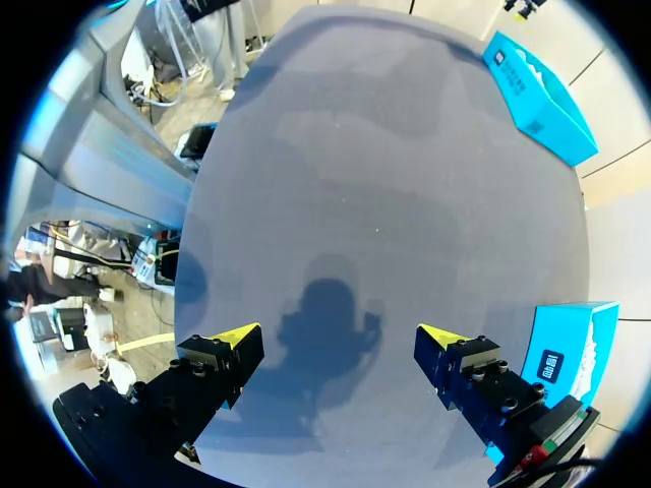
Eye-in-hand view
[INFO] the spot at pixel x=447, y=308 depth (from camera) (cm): 27
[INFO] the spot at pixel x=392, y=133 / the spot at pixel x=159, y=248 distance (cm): 99
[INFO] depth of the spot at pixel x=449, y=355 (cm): 8
